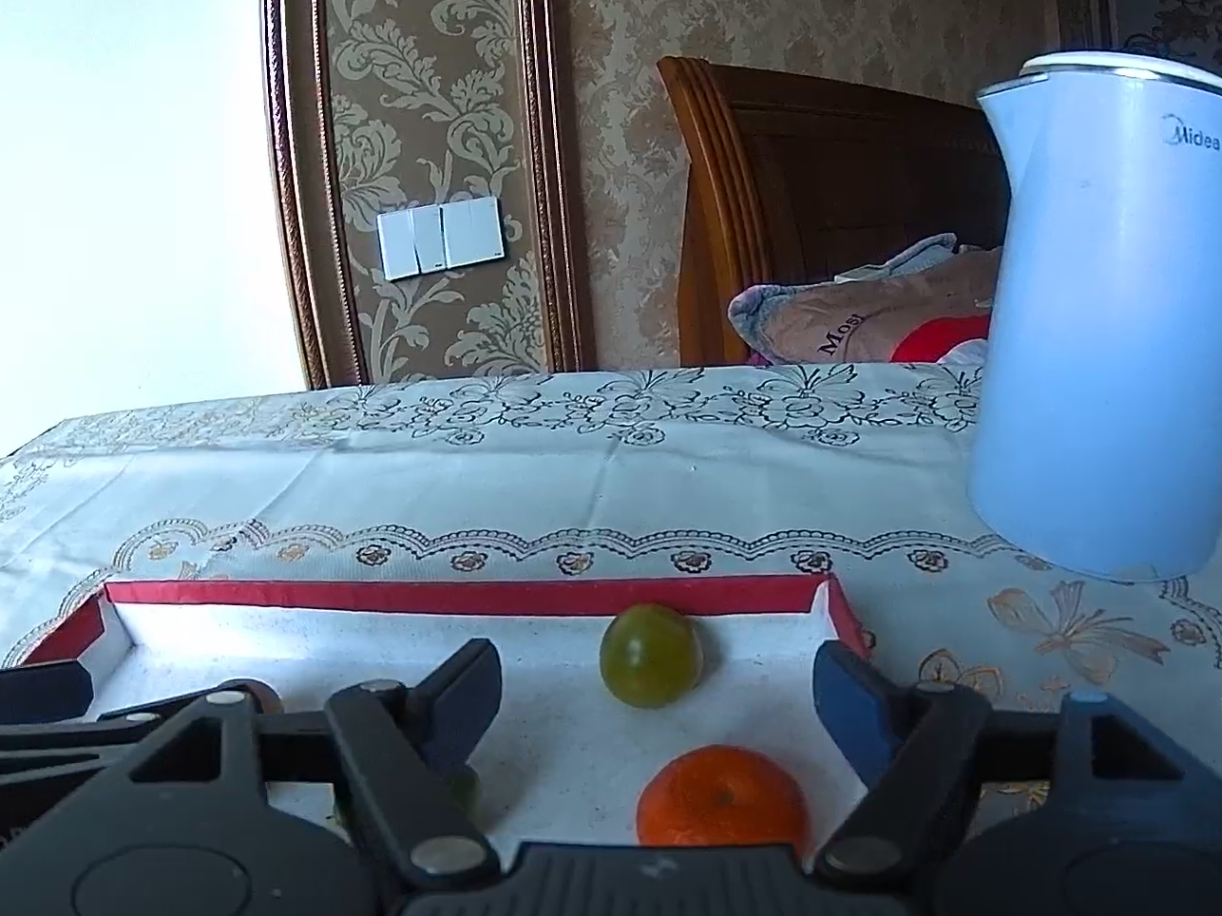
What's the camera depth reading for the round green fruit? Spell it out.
nine inches
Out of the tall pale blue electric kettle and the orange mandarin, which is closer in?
the orange mandarin
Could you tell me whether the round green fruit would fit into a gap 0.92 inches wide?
nope
